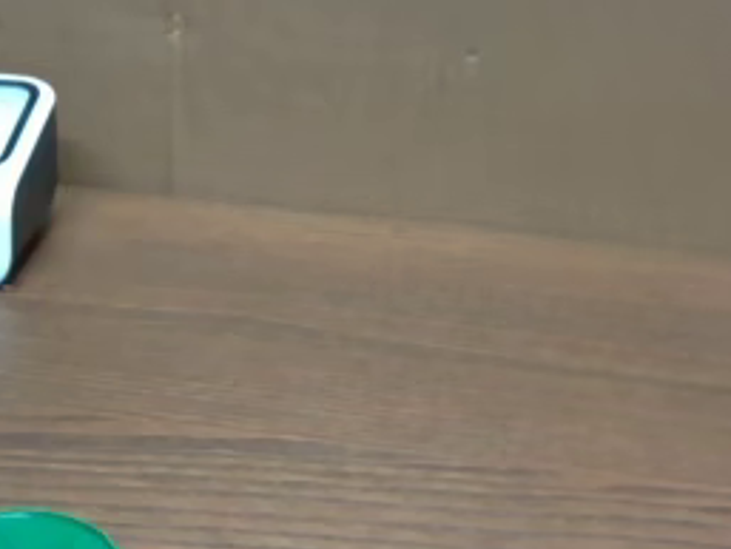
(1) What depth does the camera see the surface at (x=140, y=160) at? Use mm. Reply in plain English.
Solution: Relative to the camera, the surface at (x=140, y=160) sits at a depth of 637 millimetres.
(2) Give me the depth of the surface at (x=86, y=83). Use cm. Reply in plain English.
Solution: The surface at (x=86, y=83) sits 61.4 centimetres from the camera.
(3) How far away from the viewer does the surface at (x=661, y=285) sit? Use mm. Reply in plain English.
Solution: From where the picture was taken, the surface at (x=661, y=285) is about 583 millimetres away.
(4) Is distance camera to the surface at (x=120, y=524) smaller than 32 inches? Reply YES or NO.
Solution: YES
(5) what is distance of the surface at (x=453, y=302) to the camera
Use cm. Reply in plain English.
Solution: The surface at (x=453, y=302) is at a depth of 53.7 centimetres.
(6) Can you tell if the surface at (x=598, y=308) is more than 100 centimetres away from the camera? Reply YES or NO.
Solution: NO
